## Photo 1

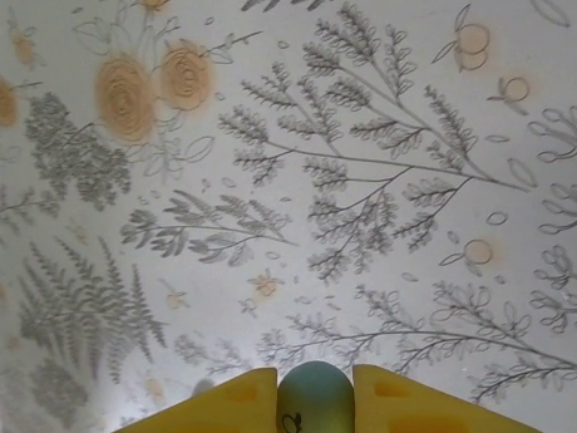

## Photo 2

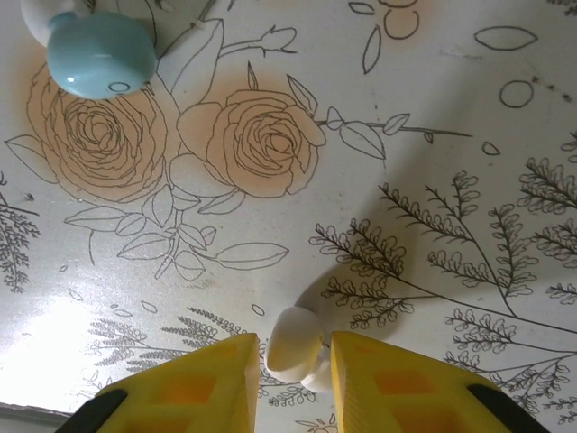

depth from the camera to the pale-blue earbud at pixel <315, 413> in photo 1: 8.4 cm
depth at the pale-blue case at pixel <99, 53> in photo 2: 6.7 cm
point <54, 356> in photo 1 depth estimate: 34.9 cm
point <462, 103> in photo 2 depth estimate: 7.4 cm
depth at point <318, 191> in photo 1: 19.2 cm
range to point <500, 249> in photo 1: 16.1 cm
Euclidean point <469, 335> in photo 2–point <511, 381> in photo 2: 2.2 cm
